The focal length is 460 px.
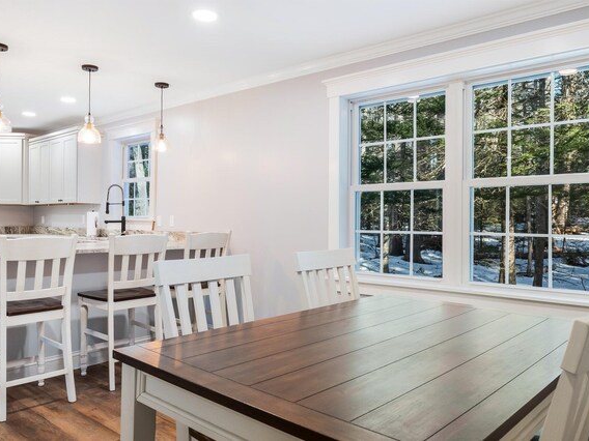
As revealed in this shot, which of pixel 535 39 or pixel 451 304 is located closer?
pixel 451 304

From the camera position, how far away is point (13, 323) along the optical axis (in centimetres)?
260

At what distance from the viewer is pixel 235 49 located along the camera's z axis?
3.47 metres

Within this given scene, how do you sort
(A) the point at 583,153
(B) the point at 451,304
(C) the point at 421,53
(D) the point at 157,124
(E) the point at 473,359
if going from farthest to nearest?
(D) the point at 157,124
(C) the point at 421,53
(A) the point at 583,153
(B) the point at 451,304
(E) the point at 473,359

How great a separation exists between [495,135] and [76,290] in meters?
3.16

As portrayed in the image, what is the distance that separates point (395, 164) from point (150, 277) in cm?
198

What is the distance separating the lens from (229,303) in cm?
180

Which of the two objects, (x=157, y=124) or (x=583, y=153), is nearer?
(x=583, y=153)

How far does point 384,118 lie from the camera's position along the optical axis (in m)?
3.59

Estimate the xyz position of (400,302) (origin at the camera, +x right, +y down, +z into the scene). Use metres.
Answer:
(0.50, 0.39, 2.20)

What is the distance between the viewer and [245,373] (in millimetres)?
1162

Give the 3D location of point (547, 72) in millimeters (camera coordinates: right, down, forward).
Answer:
(1547, -906, 2883)

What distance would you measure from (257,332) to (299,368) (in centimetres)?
38

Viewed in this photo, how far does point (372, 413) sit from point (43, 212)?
730 centimetres

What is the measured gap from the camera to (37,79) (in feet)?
13.9

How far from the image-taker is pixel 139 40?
331 centimetres

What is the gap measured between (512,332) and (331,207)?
2079 mm

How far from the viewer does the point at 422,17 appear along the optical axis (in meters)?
2.91

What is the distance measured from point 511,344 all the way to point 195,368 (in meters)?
1.00

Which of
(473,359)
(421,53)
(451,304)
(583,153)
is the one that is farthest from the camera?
(421,53)

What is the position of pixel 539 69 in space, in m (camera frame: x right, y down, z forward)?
(1.50, -0.93, 2.88)

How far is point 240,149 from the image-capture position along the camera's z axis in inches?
169

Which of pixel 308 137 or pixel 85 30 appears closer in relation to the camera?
pixel 85 30
